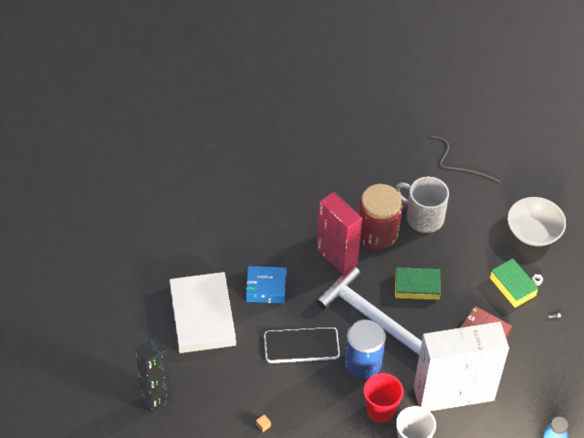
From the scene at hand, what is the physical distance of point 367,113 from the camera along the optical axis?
3.237 m

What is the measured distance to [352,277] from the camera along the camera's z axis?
9.704ft

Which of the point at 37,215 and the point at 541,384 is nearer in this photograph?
the point at 541,384

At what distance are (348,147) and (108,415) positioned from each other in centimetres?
82.1

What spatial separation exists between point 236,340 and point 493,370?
523 mm

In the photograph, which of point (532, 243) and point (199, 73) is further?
point (199, 73)

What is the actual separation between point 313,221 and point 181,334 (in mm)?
402

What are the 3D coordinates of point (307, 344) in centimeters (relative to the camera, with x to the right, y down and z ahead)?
(3.2, 25.1, 288.2)

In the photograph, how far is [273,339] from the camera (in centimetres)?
288.7

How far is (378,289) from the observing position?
9.740 ft

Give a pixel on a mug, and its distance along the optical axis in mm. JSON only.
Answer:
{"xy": [425, 203], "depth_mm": 3091}

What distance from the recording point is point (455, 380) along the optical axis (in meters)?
2.725

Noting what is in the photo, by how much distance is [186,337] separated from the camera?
286.3 centimetres

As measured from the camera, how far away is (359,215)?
297.3cm

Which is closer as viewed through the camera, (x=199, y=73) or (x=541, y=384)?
(x=541, y=384)

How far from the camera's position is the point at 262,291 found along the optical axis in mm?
2926

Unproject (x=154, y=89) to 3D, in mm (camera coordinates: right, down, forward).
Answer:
(-312, -293, 3267)

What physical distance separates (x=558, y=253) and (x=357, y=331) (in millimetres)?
521
